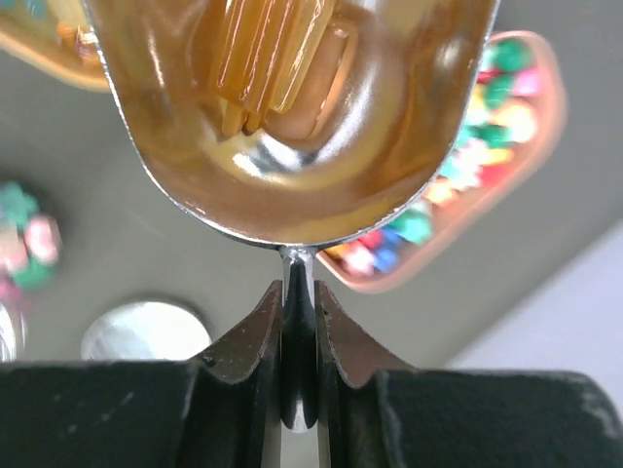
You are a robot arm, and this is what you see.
Estimate the distance from the camera to the point at column 500, row 322. Use cm. Number only. 42.9
Range to the point at column 492, row 288, in cm? Number only. 39.3
Tell me the distance from the viewpoint to the point at column 265, row 436. Use cm. Number only. 6.6
what is distance between the point at column 493, row 217 and the point at column 498, row 157
Use cm. Number only. 8.6
What's the camera's distance to the point at column 352, row 174, in cm? Number only. 11.3
I'd like the distance from the camera to the point at column 80, row 249. Use cm. Number only. 23.9
